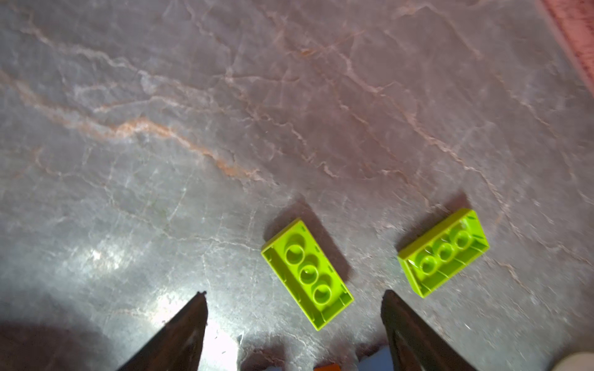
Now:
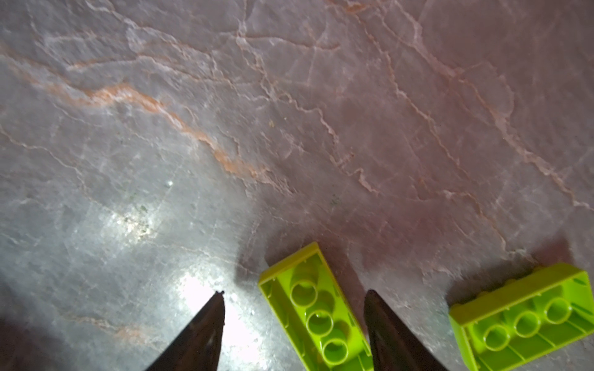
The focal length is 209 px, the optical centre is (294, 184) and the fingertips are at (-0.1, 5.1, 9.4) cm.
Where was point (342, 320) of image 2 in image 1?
[325, 273]
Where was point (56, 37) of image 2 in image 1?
[84, 88]
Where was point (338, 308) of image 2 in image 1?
[322, 264]
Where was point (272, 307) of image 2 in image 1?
[273, 268]
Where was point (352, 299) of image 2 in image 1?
[330, 257]
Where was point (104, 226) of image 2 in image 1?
[132, 230]
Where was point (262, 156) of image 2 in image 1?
[253, 161]
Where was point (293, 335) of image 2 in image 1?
[290, 287]
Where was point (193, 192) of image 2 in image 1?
[202, 194]
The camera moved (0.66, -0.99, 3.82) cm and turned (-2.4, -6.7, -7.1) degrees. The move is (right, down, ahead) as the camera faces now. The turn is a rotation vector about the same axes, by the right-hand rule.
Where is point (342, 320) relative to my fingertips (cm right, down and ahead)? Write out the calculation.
Match in image 1: (325, 273)
Lens distortion: small
With the camera's turn undone = (325, 273) rotated by (2.4, 6.7, 7.1) degrees = (339, 269)
Shift in y = 269 − 320 = -51 px
Pixels from centre = 269 − 184 = 85 px
Depth = (focal length × move down − pixels from centre × move ahead) / shift = (209 × (-0.99) − 85 × 3.82) / (-51) = (-206.91 − 324.7) / (-51) = -531.61 / (-51) = 10.4 cm
Right of the camera ≈ 2.4 cm
Down from the camera ≈ 6.4 cm
From the fingertips = (right, down, depth) − fingertips = (2.4, 6.4, 10.4) − (-0.1, 5.1, 9.4) = (2.5, 1.3, 1.0) cm
Between the fingers? maybe
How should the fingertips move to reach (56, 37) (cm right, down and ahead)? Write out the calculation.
Match in image 1: (84, 88)
Lens distortion: small
With the camera's turn undone = (84, 88) rotated by (2.4, 6.7, 7.1) degrees = (137, 65)
Shift in x = 137 − 56 = 81 px
Pixels from centre = 137 − 294 = -157 px
Depth = (focal length × move right − pixels from centre × move ahead) / shift = (209 × 0.66 − (-157) × 3.82) / 81 = (137.94 − (-599.74)) / 81 = 737.68 / 81 = 9.1 cm
Right of the camera ≈ -10.4 cm
Down from the camera ≈ -6.0 cm
From the fingertips = (right, down, depth) − fingertips = (-10.4, -6.0, 9.1) − (-0.1, 5.1, 9.4) = (-10.3, -11.1, -0.3) cm
Between the fingers? no
